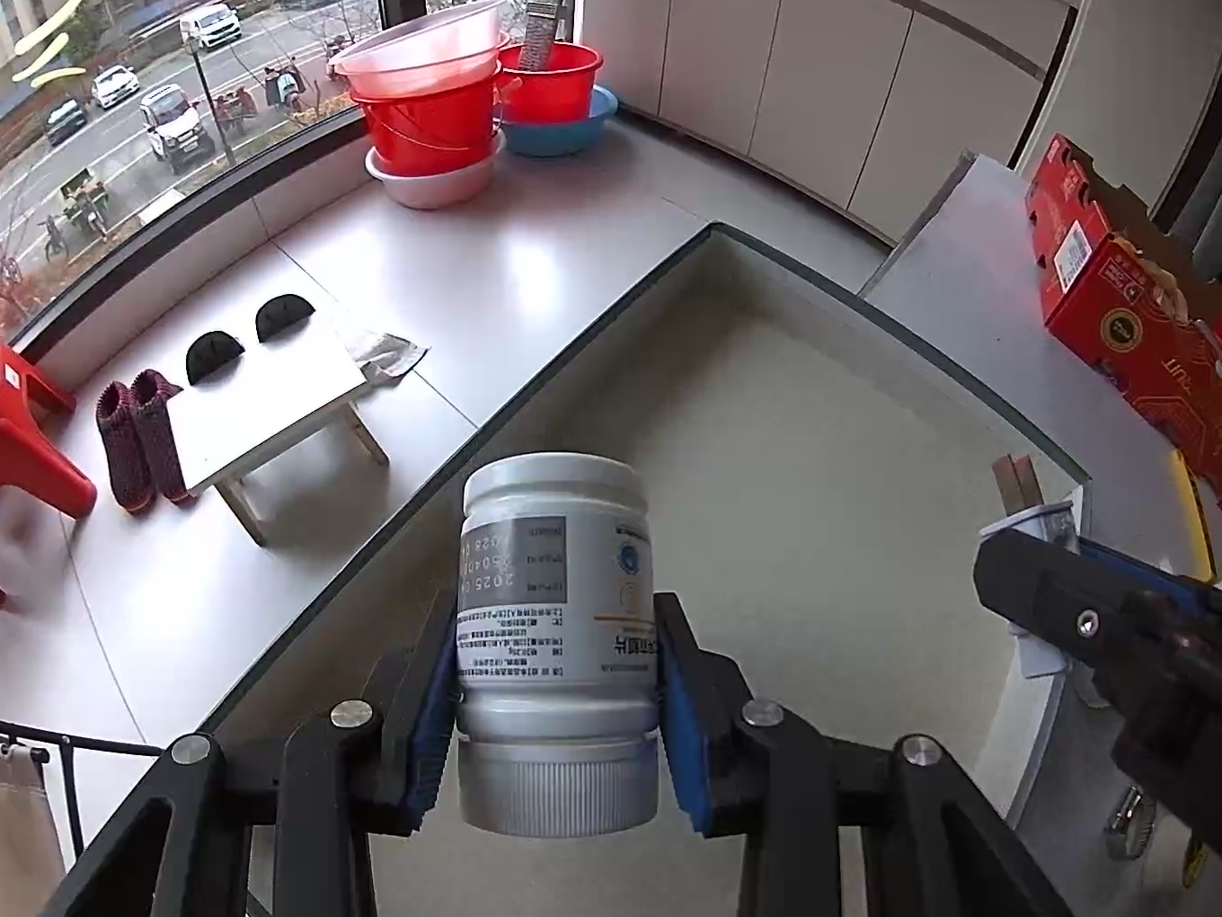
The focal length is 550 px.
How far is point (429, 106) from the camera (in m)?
0.919
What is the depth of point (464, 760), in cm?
8.7
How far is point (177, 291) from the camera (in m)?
1.012
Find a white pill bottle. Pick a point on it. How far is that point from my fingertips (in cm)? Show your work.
Where the fingertips would meet: pixel (554, 614), depth ≈ 13.1 cm
White pill bottle: pixel (556, 565), depth ≈ 9.3 cm
Ahead = object depth - fingertip depth = 9.3 - 13.1 = -3.8 cm
Right of the fingertips ≈ 0.0 cm
Down from the fingertips ≈ -1.9 cm
Distance = √(ahead² + right² + down²) = √((-3.8)² + 0.0² + (-1.9)²) = 4.2 cm
